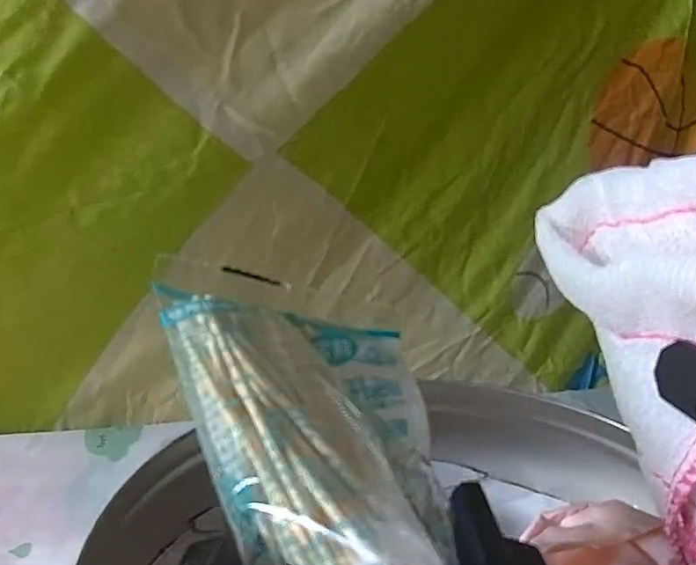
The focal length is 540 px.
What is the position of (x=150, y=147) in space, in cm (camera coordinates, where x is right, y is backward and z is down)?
(-10.5, -27.1, -7.5)

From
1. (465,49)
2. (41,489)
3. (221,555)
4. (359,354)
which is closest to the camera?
(221,555)

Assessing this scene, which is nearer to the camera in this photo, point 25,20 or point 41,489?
point 25,20

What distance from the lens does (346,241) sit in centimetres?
34.7

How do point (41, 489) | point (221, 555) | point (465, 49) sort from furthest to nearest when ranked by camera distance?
point (465, 49)
point (41, 489)
point (221, 555)

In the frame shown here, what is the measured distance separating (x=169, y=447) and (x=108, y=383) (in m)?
0.146

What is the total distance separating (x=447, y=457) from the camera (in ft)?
0.977

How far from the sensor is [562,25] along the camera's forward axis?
331mm

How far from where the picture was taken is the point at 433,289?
0.373 m

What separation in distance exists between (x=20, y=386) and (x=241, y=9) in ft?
0.882

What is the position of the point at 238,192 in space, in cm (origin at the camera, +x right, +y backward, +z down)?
(-6.3, -30.4, -5.3)

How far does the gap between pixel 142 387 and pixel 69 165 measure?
0.158 metres

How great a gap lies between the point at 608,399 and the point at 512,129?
0.781 feet

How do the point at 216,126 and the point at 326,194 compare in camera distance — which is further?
the point at 326,194

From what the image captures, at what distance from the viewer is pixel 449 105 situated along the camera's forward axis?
330 millimetres

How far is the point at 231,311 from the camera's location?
0.127 metres

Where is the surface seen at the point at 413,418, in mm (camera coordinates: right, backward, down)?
(16, -128, 33)

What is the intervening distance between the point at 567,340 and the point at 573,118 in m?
0.178

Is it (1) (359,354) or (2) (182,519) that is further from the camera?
(2) (182,519)

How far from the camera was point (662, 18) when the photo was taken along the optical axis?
13.39 inches

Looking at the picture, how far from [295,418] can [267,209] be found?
0.750 ft

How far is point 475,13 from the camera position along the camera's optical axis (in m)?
0.301

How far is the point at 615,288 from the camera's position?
0.486 feet
